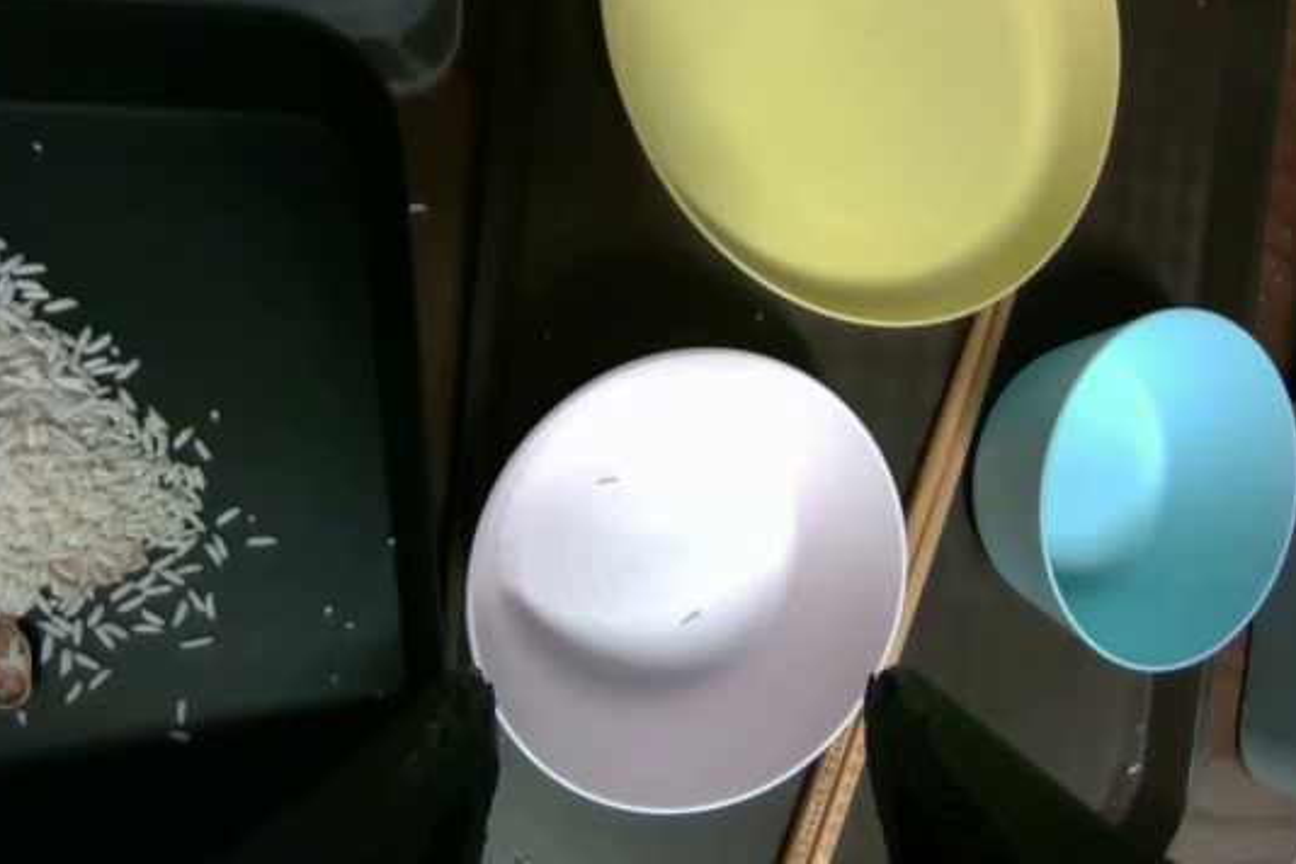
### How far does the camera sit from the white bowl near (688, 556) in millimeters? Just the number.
246

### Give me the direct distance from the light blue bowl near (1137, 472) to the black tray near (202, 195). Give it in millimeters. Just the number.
326

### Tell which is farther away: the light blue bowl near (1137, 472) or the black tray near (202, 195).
light blue bowl

